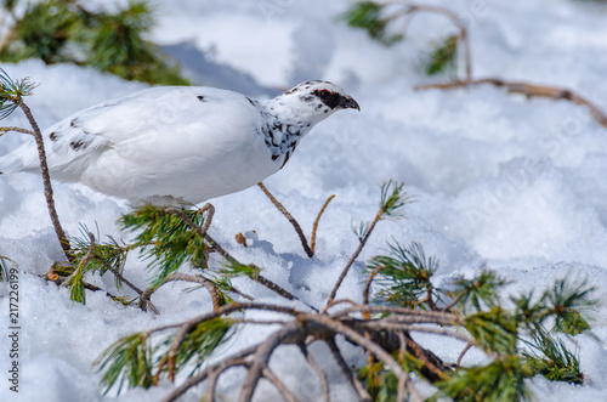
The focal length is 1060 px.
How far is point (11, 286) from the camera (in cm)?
91.5
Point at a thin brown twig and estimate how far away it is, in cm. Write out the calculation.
Position in the image: (46, 180)
Endpoints: (20, 97), (69, 261)
Apparent span = √((69 - 20)² + (261 - 97)²) = 171 px
Physical span ≈ 14.9 cm
Depth = focal length · physical span / apparent span = 1060 · 14.9 / 171 = 92.4 cm
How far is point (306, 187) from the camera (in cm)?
129.9
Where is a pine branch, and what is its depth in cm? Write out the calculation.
Position in the image: (384, 211)
Endpoints: (324, 310), (402, 183)
Apparent span = √((402 - 324)² + (310 - 183)²) = 149 px
Physical span ≈ 12.2 cm
Depth = focal length · physical span / apparent span = 1060 · 12.2 / 149 = 86.8 cm
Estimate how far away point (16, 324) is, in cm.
87.8
